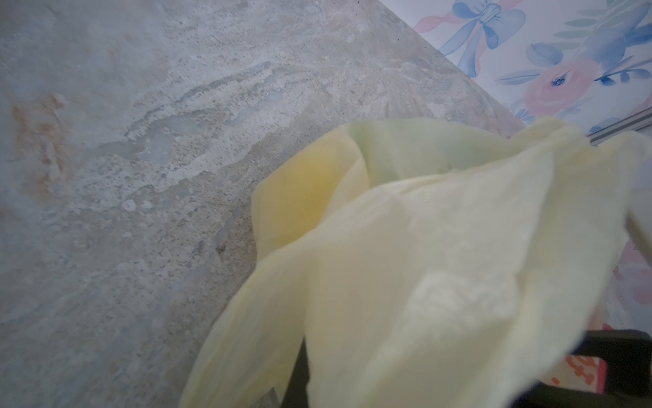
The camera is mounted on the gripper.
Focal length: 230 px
Prompt: Which is the far one, the spot at pixel x=423, y=54 or the spot at pixel x=60, y=65?
Response: the spot at pixel x=423, y=54

Prompt: How far away from the viewer does the spot at pixel x=79, y=127 sit?
Response: roughly 0.122 m

Prompt: Tell me the distance from the viewpoint to the spot at pixel x=161, y=294.
Response: roughly 0.115 m

Prompt: what is distance of the spot at pixel x=162, y=266 to the camera
Response: roughly 0.119 m

Prompt: The spot at pixel x=79, y=343 — depth?
Response: roughly 0.096 m

